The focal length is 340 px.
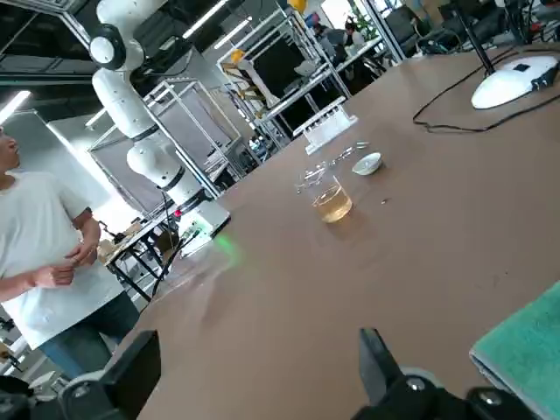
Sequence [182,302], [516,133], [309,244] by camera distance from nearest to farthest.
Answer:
1. [516,133]
2. [309,244]
3. [182,302]

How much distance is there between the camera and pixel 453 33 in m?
1.17

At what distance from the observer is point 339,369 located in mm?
356

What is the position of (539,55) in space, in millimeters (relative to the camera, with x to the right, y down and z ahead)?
(506, -306, 660)

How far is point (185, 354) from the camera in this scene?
60.3cm

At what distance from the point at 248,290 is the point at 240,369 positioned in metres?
0.20

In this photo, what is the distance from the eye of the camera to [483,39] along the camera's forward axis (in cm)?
100.6

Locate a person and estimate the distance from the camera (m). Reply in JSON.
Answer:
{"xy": [44, 254], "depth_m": 1.221}

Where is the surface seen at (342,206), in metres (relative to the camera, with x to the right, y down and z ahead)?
(0.117, -0.010, 0.645)

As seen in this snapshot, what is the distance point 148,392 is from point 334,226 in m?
0.54

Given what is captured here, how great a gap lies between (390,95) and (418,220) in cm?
86.7

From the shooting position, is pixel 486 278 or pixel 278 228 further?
pixel 278 228

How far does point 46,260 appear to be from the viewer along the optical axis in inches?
48.24

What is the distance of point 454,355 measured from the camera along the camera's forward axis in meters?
0.29

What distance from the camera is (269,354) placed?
452 millimetres

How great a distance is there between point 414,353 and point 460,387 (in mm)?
54

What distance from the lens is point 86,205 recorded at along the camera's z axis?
1423mm

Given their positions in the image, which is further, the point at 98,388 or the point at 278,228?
the point at 278,228
